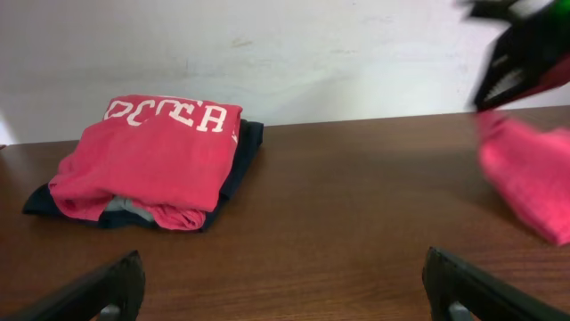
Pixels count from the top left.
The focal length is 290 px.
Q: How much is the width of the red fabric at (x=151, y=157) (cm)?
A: 19.7
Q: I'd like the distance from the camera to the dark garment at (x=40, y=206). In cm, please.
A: 38.7
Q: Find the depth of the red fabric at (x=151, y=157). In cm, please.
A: 34.3
